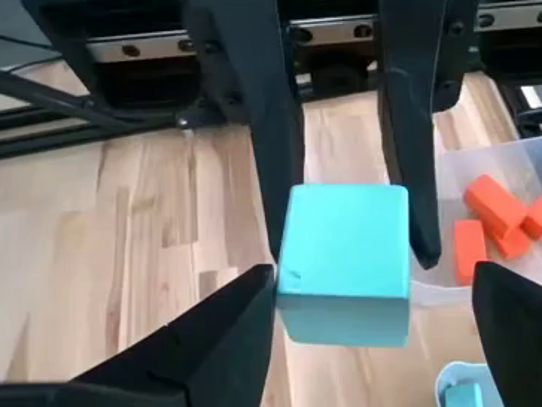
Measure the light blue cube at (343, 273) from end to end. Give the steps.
Physical size ≈ 4.0 cm
Endpoints: (343, 184), (343, 345)
Size in pixels = 345 − 184 = 161 px
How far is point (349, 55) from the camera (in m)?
0.173
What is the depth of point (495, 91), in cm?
65.2
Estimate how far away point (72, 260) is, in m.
0.562
